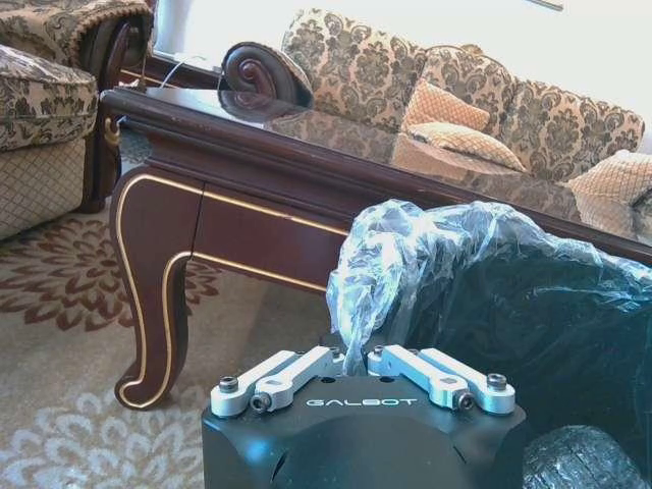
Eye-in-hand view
[request] Tell me the distance from the viewpoint to the point at (610, 52).
[reply] 220.7 cm
[request] Can you tell how far the point at (2, 334) is from the camera?
[reply] 72.6 cm
[request] What's the z-distance of the point at (187, 204) from the camera?
[reply] 53.4 cm
[request] Give me the depth of the point at (371, 167).
[reply] 48.0 cm
[request] Which is closer: the point at (564, 96), the point at (167, 139)?
[reply] the point at (167, 139)
